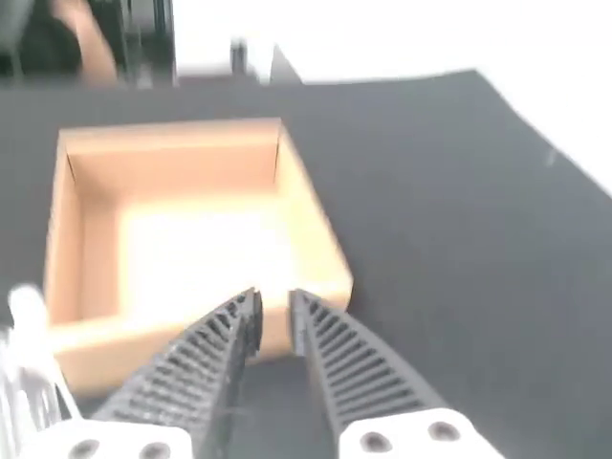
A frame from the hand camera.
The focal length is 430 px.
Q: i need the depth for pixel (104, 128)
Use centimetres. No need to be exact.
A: Its depth is about 38 centimetres.
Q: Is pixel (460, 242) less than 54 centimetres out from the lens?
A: yes
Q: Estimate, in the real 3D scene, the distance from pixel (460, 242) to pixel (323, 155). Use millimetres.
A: Roughly 137 millimetres.
